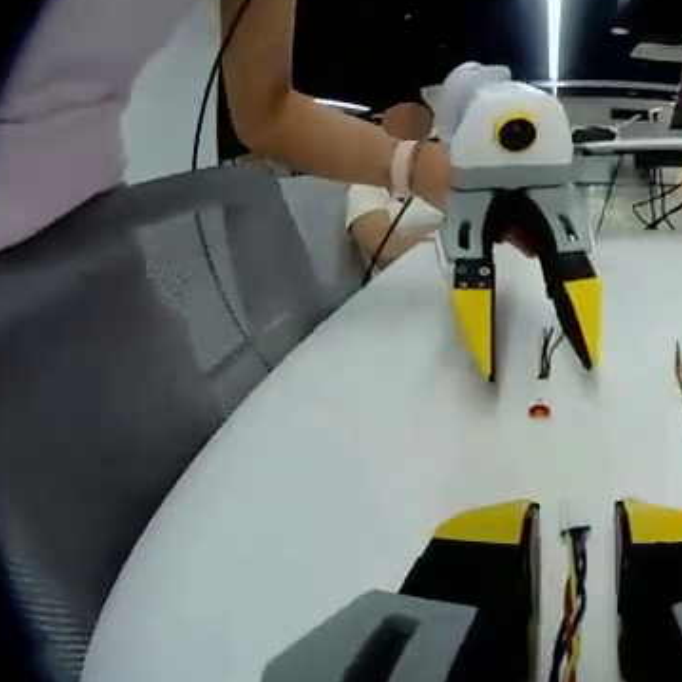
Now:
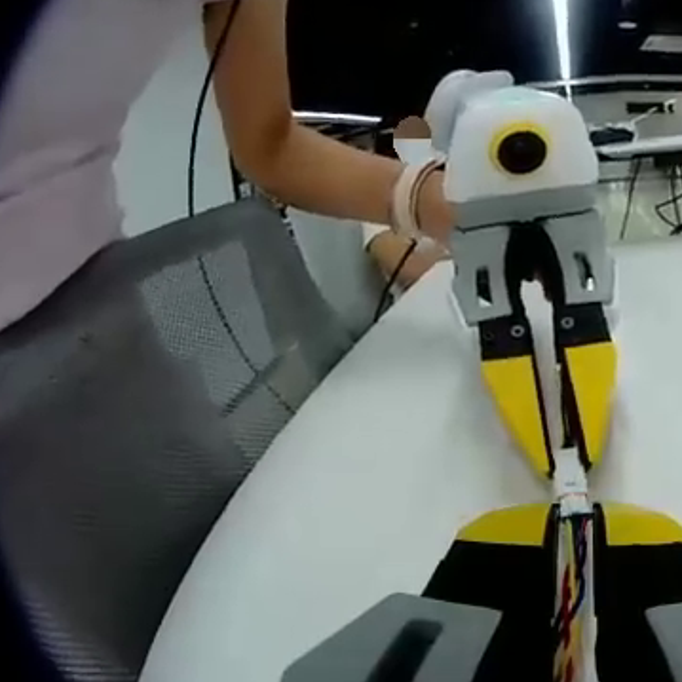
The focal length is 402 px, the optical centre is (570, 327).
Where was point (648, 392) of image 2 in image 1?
[618, 354]
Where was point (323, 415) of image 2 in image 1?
[306, 366]
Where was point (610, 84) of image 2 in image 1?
[597, 89]
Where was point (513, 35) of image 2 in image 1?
[507, 33]
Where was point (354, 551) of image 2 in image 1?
[332, 481]
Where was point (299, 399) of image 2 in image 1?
[281, 355]
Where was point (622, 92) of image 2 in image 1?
[607, 97]
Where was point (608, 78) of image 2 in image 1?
[595, 83]
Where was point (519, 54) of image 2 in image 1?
[512, 52]
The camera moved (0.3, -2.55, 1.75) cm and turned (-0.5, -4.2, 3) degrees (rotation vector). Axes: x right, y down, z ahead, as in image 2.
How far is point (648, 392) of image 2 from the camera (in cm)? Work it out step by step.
Same point in image 1: (618, 354)
Lens distortion: small
Without the rotation = (618, 354) rotated by (0.5, 4.2, -3) degrees = (649, 347)
Shift in y = 347 − 392 = -45 px
Pixels from centre = 347 − 327 = 20 px
Depth = (focal length × move down − pixels from centre × move ahead) / shift = (402 × (-2.55) − 20 × 1.75) / (-45) = (-1025.1 − 35) / (-45) = -1060.1 / (-45) = 23.6 cm
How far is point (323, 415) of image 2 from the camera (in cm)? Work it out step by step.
Same point in image 1: (306, 366)
Lens distortion: too large to triangulate
Depth ≈ 23.4 cm
